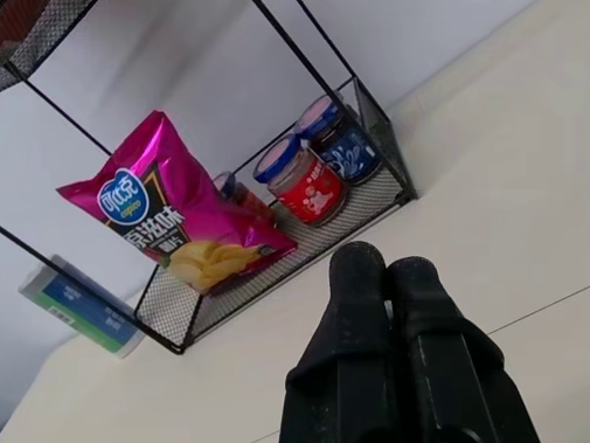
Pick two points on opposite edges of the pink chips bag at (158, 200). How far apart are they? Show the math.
True size ≈ 15.8 cm
Opposite edges: (112, 154), (233, 274)
Apparent size = √((233 − 112)² + (274 − 154)²) = 170 px
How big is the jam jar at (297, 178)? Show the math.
True size ≈ 9.0 cm
Opposite edges: (268, 149), (334, 213)
Apparent size = √((334 − 268)² + (213 − 149)²) = 92 px
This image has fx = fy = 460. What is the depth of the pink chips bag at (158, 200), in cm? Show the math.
Depth = focal length × true size ÷ apparent size = 460 × 15.8 ÷ 170 = 42.8 cm
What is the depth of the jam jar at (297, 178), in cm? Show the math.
Depth = focal length × true size ÷ apparent size = 460 × 9.0 ÷ 92 = 45.0 cm
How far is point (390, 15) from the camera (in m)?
0.515
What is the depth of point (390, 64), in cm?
54.5
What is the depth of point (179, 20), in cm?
51.9
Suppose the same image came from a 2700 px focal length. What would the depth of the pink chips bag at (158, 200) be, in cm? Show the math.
Depth = focal length × true size ÷ apparent size = 2700 × 15.8 ÷ 170 = 250.9 cm
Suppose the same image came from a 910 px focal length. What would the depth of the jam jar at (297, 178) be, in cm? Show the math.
Depth = focal length × true size ÷ apparent size = 910 × 9.0 ÷ 92 = 89.0 cm
